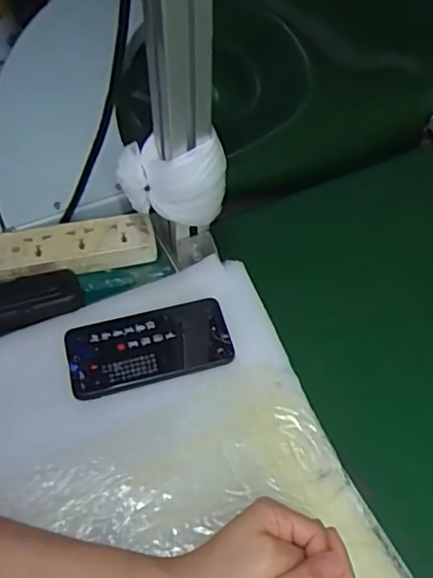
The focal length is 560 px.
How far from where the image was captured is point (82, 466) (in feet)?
1.64

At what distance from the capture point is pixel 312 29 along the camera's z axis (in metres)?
1.00

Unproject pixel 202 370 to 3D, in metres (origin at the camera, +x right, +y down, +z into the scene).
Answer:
(-0.014, 0.079, 0.542)

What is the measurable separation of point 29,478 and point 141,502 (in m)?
0.10

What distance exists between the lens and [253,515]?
0.40 meters

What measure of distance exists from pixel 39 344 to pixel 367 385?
0.46 meters

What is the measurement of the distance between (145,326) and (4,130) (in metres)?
0.41

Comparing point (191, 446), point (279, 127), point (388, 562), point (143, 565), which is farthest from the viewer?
point (279, 127)

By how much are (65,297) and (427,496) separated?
556 millimetres

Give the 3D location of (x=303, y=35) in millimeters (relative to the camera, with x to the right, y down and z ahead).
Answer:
(153, -441, 975)

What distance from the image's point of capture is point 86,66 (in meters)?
0.79

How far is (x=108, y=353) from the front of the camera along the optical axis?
0.55m

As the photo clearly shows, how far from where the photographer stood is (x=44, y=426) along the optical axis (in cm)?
51.6

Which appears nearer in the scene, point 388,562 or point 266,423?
point 388,562

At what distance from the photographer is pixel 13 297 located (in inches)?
22.79

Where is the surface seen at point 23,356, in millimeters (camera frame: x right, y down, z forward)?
(-186, 65, 552)

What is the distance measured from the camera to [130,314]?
22.75 inches

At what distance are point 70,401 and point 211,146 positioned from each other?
267mm

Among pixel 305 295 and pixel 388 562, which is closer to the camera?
pixel 388 562

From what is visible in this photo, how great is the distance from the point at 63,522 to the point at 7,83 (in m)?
0.63

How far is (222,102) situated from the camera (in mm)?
781

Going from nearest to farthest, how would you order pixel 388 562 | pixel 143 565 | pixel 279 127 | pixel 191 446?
pixel 143 565, pixel 388 562, pixel 191 446, pixel 279 127

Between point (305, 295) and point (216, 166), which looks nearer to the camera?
point (216, 166)
